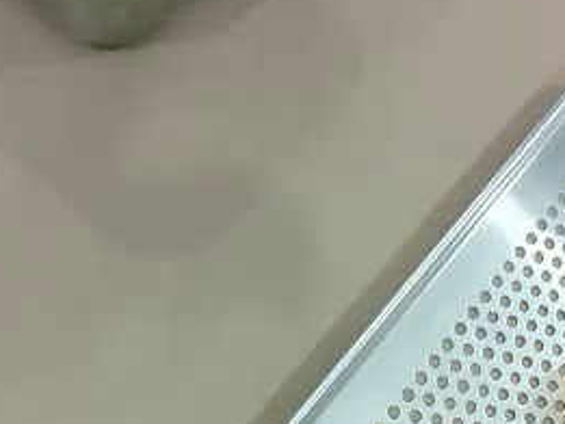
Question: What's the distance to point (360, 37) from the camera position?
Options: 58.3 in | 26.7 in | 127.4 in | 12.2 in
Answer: 12.2 in

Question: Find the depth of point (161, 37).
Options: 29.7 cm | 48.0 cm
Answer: 29.7 cm

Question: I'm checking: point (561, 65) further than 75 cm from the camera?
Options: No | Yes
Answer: No

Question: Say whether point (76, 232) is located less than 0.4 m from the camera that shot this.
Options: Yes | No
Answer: Yes

